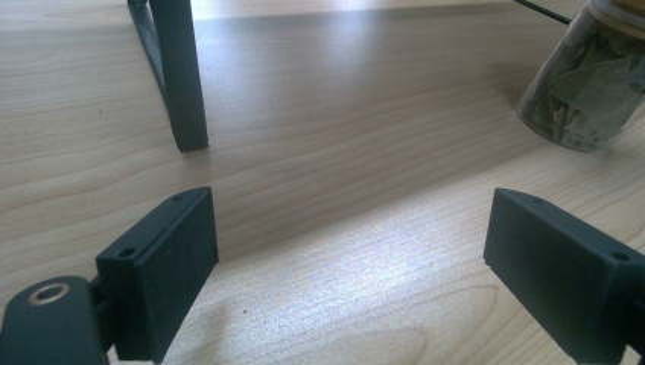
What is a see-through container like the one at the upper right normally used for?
It is normally used for storing things while keeping them visible.
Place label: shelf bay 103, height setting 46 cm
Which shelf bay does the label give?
Shelf bay 103
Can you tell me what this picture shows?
A gripper's two dark jaws reach over a light wood-grain surface, with a dark post-like leg at the upper left and a clear container of dried leaf-like material at the upper right.
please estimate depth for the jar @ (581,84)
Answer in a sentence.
The depth of the jar @ (581,84) is 19.6 cm.
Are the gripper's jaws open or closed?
The jaws are open, with a wide gap between them.
